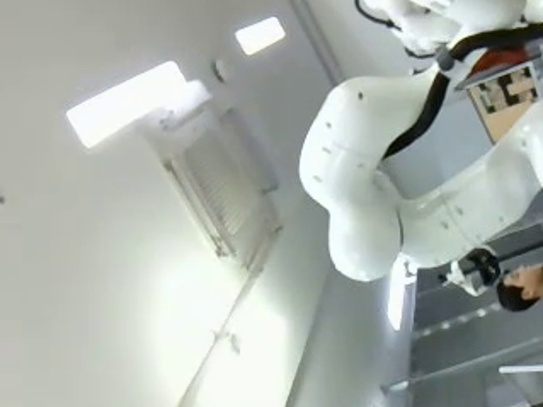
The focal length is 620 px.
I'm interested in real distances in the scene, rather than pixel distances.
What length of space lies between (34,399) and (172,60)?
2253mm

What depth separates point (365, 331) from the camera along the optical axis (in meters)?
4.125

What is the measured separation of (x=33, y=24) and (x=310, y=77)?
3.174 metres

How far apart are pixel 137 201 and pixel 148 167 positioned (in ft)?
0.828

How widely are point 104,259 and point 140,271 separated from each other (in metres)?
0.204

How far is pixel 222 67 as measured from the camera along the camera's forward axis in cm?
412.4

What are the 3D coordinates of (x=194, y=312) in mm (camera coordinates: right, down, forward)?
(-365, 500, 2863)

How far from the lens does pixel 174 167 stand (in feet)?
10.596

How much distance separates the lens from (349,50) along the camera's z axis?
5917 millimetres

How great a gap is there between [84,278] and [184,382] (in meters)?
0.634

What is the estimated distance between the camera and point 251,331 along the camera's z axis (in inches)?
123.43

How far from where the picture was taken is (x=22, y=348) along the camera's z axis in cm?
200.7

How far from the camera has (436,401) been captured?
407.4 centimetres

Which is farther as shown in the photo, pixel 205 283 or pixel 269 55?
pixel 269 55

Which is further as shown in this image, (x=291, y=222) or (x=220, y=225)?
(x=291, y=222)

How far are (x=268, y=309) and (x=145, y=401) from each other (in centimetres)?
114.2

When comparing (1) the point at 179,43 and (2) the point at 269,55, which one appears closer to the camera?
(1) the point at 179,43

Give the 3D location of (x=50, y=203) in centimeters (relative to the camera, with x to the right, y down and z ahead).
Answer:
(-89.4, -1.7, 240.4)

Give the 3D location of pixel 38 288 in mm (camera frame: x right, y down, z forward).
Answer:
(-867, 290, 2171)

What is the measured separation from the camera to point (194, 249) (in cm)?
308.1

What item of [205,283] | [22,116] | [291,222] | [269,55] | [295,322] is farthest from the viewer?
[269,55]

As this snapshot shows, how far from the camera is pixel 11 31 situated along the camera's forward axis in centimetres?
256.5

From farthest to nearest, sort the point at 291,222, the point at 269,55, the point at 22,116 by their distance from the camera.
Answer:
1. the point at 269,55
2. the point at 291,222
3. the point at 22,116
